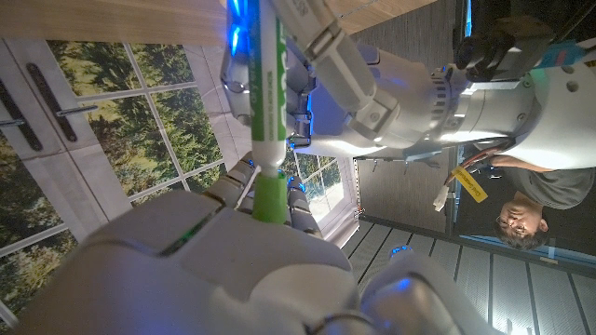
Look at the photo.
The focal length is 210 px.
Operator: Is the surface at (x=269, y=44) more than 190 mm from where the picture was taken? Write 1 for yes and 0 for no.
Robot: 0
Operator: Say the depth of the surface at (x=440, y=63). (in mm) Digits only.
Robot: 1531
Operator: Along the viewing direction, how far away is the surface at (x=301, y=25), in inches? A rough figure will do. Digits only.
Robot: 3
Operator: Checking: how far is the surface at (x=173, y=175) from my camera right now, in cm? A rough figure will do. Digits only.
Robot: 53
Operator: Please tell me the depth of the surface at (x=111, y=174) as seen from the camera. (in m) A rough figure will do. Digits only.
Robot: 0.44
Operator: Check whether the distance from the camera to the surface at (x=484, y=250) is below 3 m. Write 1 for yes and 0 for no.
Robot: 1
